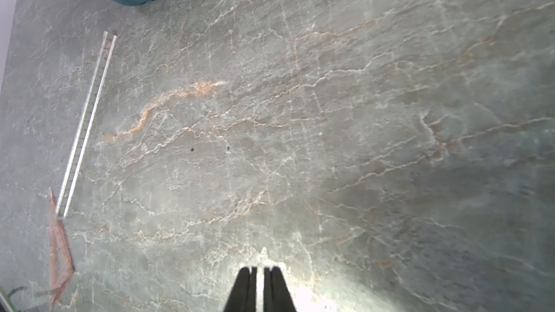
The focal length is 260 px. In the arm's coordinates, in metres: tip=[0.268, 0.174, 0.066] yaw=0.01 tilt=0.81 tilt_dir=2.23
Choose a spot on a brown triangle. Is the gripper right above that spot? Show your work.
Brown triangle: pixel (57, 255)
Spot straight below the gripper: (311, 251)
Gap right in the image ≈ -0.316 m
Gap up in the image ≈ -0.049 m
Image right, in the arm's axes = (cos(yaw), sin(yaw)) = (cos(0.01), sin(0.01)) = (1.000, 0.010)
Image up, in the arm's axes = (-sin(yaw), cos(yaw)) = (-0.010, 1.000)
Move = gap right * image right + gap up * image up = -0.316 * (1.000, 0.010) + (-0.049) * (-0.010, 1.000) = (-0.316, -0.052) m
Goal = tip + move = (0.268, 0.174) + (-0.316, -0.052) = (-0.048, 0.122) m
Length of the move = sqrt((-0.316)^2 + (-0.052)^2) = 0.320 m
Lined up (within 0.02 m)? 0.320 >= 0.02, so no
